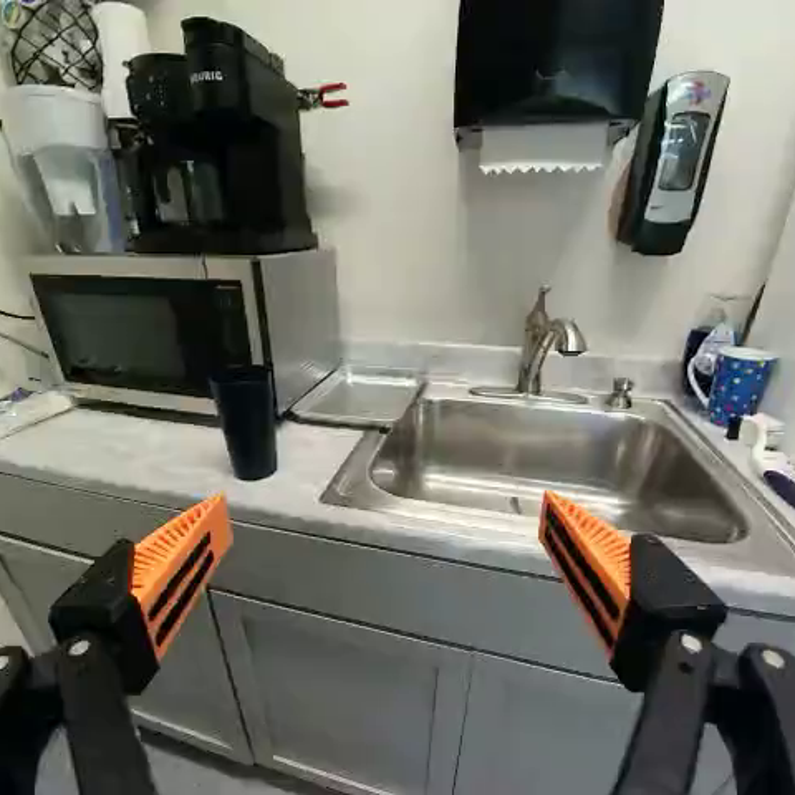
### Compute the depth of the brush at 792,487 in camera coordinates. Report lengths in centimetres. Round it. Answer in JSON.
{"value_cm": 55}

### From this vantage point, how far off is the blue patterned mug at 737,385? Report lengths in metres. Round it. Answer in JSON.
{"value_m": 0.73}

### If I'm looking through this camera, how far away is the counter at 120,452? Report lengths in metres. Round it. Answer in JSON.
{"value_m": 0.70}

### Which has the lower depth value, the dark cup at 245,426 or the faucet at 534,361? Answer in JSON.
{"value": "dark cup"}

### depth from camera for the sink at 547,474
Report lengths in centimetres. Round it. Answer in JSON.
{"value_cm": 91}

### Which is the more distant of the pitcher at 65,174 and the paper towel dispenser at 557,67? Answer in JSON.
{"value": "pitcher"}

